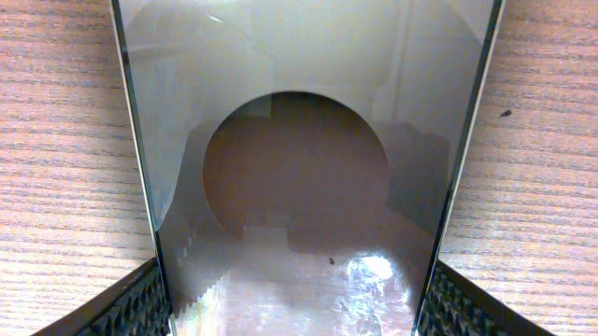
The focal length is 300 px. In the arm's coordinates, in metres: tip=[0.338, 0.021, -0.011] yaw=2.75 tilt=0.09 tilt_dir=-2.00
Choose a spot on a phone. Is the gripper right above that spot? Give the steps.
Phone: pixel (304, 98)
Where the gripper would land: (298, 275)
Gap right in the picture: about 0.001 m
Gap up in the picture: about 0.056 m
Picture right, in the arm's axes = (cos(yaw), sin(yaw)) = (cos(2.75), sin(2.75)) = (-0.924, 0.382)
Picture up, in the arm's axes = (-sin(yaw), cos(yaw)) = (-0.382, -0.924)
Move = gap right * picture right + gap up * picture up = 0.001 * (-0.924, 0.382) + 0.056 * (-0.382, -0.924) = (-0.022, -0.051) m
Goal = tip + move = (0.338, 0.021) + (-0.022, -0.051) = (0.316, -0.030) m
Distance to move = sqrt((-0.022)^2 + (-0.051)^2) = 0.056 m
Lined up (within 0.02 m)? 0.056 >= 0.02, so no
